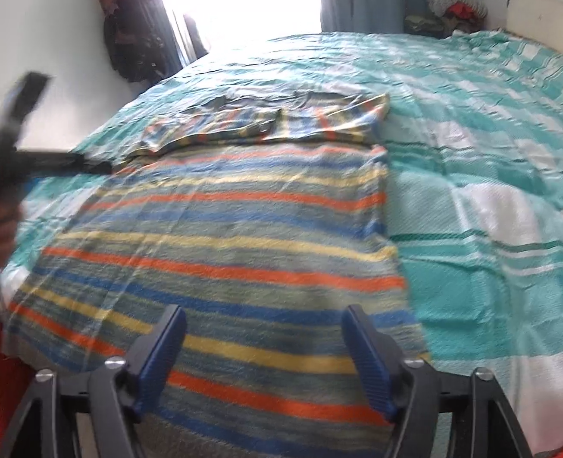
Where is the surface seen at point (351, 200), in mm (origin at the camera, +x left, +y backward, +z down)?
(-58, -215, -23)

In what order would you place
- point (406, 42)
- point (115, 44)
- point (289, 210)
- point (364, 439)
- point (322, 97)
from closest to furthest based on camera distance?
point (364, 439) → point (289, 210) → point (322, 97) → point (406, 42) → point (115, 44)

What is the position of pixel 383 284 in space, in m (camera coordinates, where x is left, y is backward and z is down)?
(-0.063, -0.151, 0.033)

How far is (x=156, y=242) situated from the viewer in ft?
0.68

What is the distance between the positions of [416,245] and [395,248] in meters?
0.02

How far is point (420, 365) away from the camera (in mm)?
68

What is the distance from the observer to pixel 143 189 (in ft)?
0.90

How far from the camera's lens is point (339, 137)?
29.3 centimetres

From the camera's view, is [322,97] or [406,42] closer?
[322,97]

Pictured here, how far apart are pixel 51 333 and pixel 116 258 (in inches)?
3.74

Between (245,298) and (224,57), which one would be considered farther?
(224,57)

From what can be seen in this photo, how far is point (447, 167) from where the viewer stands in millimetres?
259

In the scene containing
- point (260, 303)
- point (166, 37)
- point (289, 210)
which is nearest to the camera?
point (260, 303)

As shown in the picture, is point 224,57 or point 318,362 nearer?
point 318,362

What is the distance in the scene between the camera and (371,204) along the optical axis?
0.20 metres

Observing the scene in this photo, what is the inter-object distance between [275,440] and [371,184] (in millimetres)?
195

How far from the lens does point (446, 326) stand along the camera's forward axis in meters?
0.12

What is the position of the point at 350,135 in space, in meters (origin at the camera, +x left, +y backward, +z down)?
(-0.081, -0.288, -0.108)

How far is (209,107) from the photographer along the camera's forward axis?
0.46 meters

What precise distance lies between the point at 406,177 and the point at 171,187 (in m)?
0.24

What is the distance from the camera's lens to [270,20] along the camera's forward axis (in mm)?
2145

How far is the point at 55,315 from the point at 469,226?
1.153 ft

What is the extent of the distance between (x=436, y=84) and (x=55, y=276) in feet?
2.50
